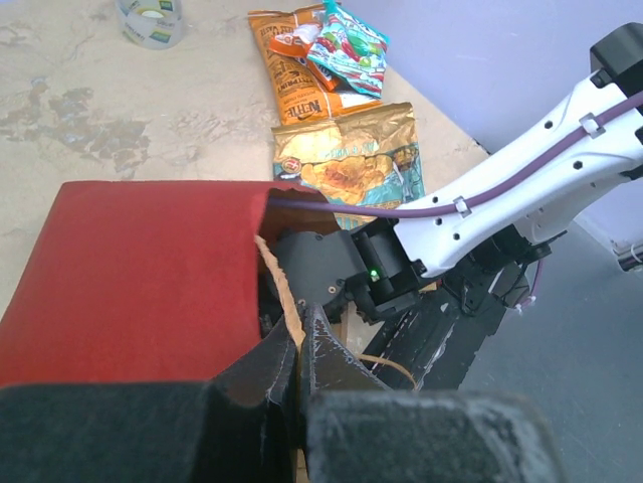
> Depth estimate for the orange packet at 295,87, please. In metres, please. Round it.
about 0.61 metres
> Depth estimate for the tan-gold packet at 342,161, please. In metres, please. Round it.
about 0.58 metres
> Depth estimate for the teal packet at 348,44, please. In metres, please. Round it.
about 0.62 metres
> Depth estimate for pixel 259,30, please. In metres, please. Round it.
about 0.68 metres
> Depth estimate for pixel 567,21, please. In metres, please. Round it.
about 0.62 metres
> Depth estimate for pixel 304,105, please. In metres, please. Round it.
about 0.61 metres
